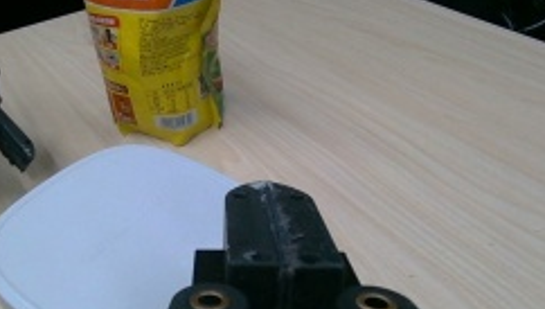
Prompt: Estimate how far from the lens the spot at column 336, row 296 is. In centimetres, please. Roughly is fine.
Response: 8 cm

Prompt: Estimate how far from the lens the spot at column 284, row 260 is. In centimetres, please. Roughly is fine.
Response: 8 cm

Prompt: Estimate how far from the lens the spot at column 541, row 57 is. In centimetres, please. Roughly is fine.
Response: 49 cm

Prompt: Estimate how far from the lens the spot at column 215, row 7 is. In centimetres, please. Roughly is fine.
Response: 33 cm

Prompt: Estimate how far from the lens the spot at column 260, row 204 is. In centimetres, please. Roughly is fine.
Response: 10 cm

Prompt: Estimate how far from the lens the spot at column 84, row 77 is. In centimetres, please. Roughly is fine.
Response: 44 cm

